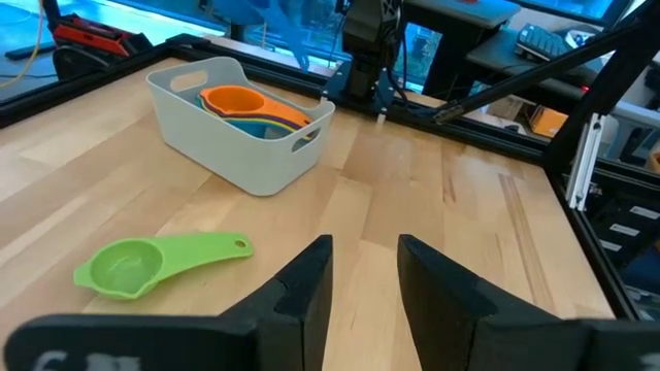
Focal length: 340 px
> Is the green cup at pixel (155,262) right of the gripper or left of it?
left
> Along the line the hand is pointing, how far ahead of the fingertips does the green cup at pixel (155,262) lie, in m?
about 0.138 meters
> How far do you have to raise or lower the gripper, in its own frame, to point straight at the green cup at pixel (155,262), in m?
down: 0.094 meters
